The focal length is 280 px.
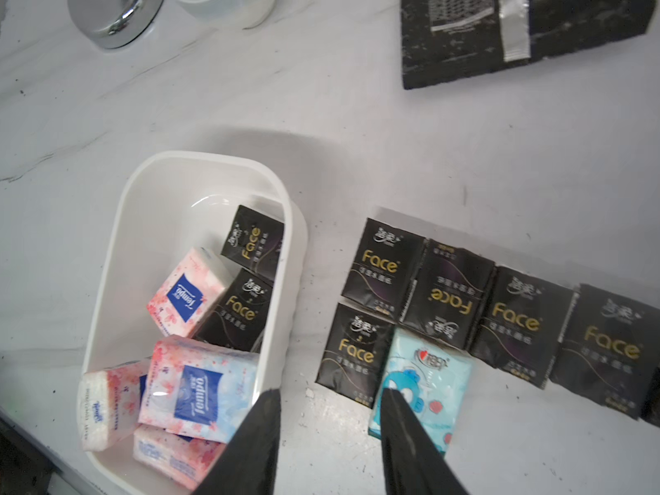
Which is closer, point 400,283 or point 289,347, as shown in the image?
point 400,283

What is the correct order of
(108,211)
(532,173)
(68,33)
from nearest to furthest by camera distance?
(532,173)
(108,211)
(68,33)

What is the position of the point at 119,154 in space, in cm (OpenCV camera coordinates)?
(-24.9, -10.3, 33.0)

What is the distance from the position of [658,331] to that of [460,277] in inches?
4.27

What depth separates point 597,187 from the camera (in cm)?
19.1

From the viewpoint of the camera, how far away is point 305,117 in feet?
0.860

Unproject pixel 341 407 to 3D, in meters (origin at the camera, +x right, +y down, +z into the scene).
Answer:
(0.009, 0.124, 0.231)

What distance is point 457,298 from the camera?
192mm

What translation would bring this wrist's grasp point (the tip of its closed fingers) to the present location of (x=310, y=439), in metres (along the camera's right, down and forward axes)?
(-0.017, 0.101, 0.140)

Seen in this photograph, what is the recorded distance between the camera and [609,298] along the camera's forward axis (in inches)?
6.59

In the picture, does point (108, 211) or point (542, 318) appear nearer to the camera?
point (542, 318)

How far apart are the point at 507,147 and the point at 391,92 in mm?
102

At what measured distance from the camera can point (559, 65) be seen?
0.205 metres

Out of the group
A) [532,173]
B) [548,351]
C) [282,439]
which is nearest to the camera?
[548,351]

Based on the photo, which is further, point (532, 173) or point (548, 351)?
point (532, 173)

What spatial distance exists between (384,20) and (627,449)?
13.71 inches

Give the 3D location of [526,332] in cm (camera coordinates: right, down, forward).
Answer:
(12.6, 5.1, 17.7)

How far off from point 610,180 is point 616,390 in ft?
0.417

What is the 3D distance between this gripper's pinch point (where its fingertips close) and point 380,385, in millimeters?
121

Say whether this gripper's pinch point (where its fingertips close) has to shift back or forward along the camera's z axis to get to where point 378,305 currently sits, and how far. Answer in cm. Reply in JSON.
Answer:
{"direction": "forward", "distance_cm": 11.3}

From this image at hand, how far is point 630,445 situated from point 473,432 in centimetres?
9.2

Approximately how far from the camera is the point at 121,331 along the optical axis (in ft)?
0.805

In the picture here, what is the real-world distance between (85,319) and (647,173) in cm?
52.8

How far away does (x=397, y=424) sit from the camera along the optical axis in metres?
0.082

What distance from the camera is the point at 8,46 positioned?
42.0 cm

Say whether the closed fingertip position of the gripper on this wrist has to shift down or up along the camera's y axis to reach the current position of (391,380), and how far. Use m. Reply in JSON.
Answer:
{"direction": "down", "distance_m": 0.036}

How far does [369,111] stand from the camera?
244mm
